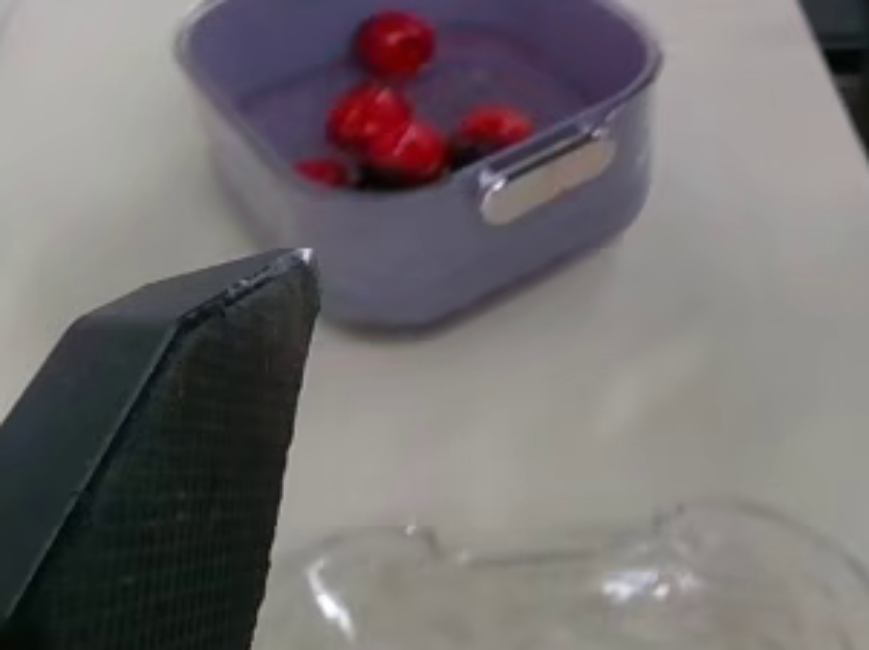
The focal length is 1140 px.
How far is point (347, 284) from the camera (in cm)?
37.1
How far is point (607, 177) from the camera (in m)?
0.409
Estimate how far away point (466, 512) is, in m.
0.348
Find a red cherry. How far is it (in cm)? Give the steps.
Pixel: (391, 41)
Opposite edges: (356, 46), (434, 46)
Apparent span = 434 - 356 = 78 px
Physical span ~ 3.2 cm
Distance from the camera = focal length * physical span / apparent span = 1140 * 3.2 / 78 = 46.8 cm
